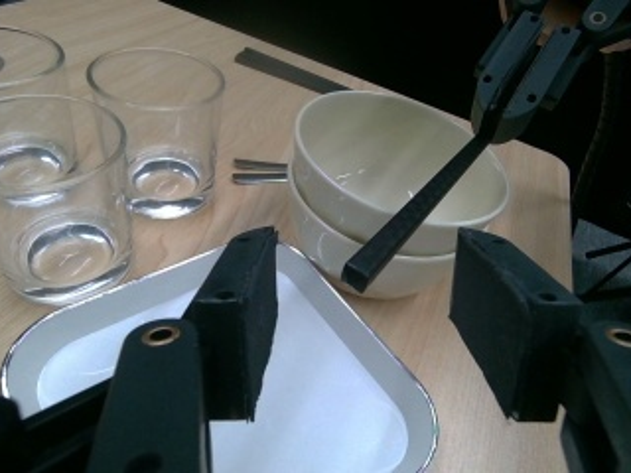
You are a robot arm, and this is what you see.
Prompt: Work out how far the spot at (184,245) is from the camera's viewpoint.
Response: ~26.9 cm

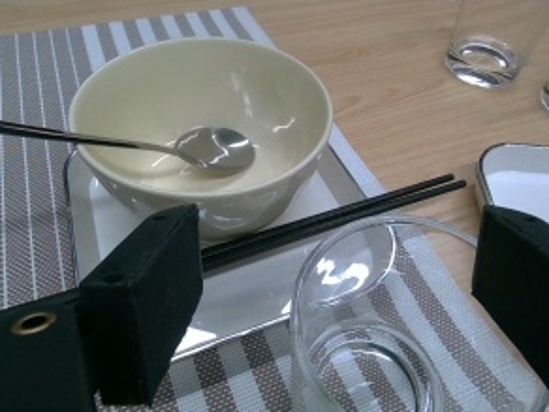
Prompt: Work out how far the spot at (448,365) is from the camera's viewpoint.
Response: ~18.6 cm

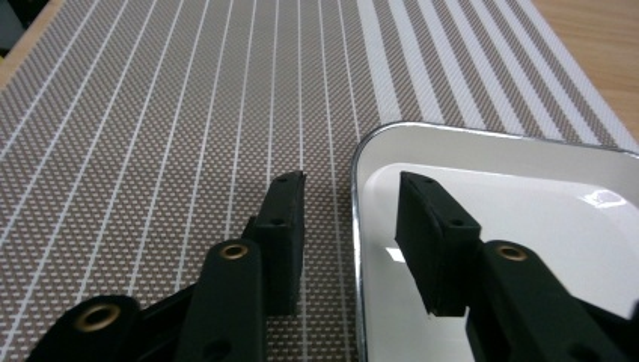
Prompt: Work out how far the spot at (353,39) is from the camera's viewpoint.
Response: ~18.5 cm

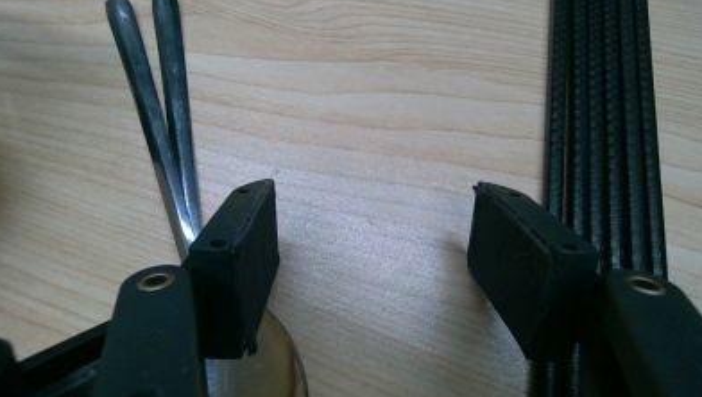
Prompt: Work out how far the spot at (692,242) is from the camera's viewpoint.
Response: ~11.2 cm

